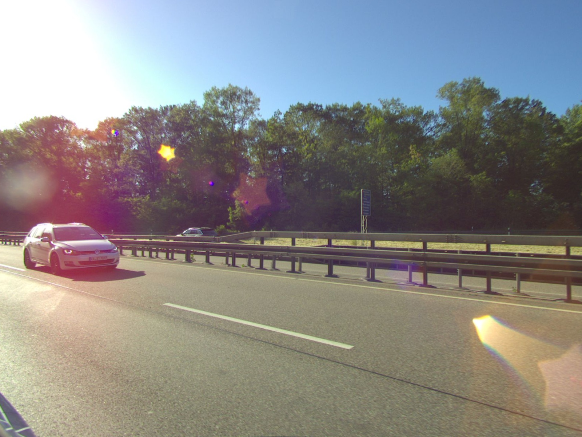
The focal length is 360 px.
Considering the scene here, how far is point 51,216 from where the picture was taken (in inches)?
2796

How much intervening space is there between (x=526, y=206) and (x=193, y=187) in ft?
175

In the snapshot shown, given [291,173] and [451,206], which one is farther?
[291,173]

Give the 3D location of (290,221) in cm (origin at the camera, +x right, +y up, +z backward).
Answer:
(-13, -44, -5470)

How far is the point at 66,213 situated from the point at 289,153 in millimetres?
47109

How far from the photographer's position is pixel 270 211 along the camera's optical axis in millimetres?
56229

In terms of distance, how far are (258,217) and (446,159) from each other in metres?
28.6

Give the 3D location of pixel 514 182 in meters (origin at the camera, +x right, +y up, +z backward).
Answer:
(38.01, 5.92, -62.80)

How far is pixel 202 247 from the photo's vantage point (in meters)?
13.2

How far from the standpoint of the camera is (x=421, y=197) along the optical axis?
48853 millimetres

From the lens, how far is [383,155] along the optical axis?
66.0 meters

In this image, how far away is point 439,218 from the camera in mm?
49243

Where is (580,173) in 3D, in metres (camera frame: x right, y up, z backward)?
(45.22, 6.89, -58.05)

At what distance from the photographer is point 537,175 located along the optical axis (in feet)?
204

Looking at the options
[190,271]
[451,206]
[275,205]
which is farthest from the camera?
[275,205]

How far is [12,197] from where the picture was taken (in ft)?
245

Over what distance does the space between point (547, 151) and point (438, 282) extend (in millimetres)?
63475

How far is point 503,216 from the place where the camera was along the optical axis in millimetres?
48414

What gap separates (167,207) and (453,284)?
59.0m

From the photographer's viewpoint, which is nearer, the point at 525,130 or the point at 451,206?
the point at 451,206

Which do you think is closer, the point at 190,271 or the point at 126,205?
the point at 190,271

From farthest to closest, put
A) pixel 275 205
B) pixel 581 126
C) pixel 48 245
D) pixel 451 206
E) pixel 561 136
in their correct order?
1. pixel 561 136
2. pixel 581 126
3. pixel 275 205
4. pixel 451 206
5. pixel 48 245

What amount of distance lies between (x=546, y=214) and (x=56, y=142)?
86.4 meters
